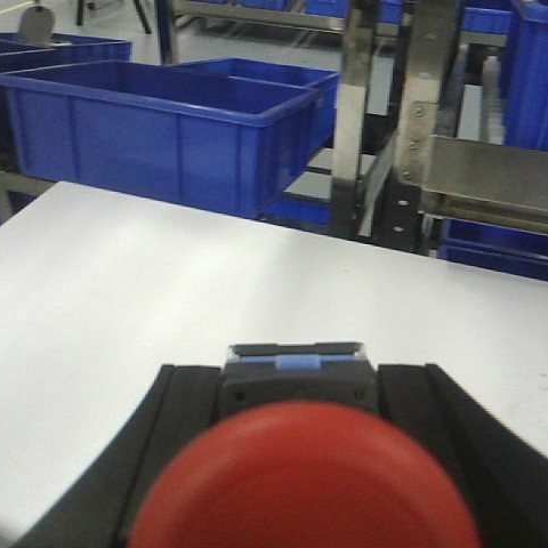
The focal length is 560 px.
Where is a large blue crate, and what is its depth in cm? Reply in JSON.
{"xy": [207, 142], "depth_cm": 87.0}
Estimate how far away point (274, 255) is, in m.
0.759
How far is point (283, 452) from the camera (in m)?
0.080
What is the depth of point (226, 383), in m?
0.109
